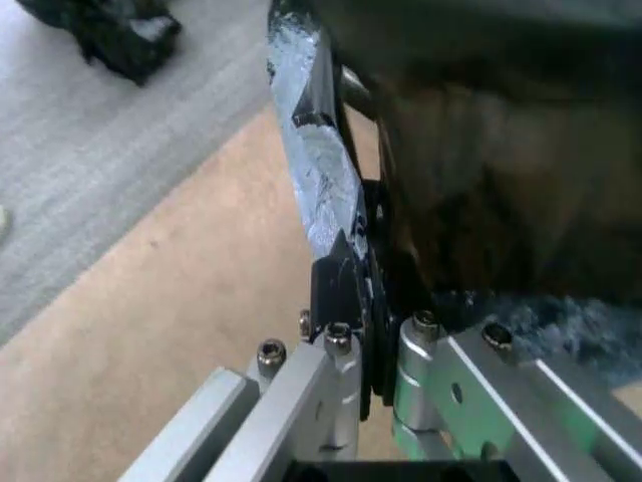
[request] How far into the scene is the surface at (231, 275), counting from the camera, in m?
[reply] 0.619 m
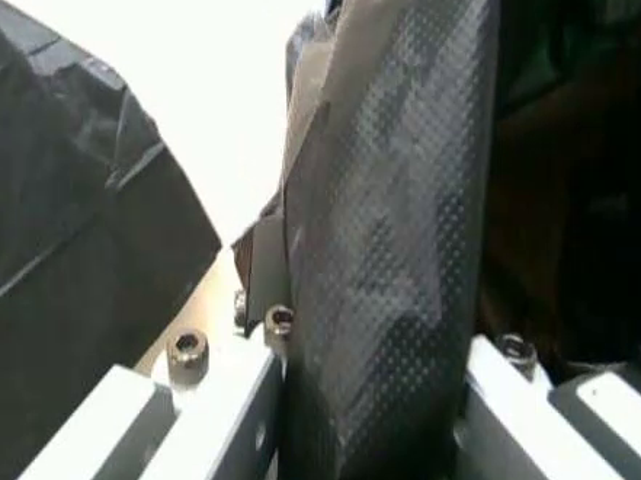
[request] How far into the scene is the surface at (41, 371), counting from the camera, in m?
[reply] 0.401 m
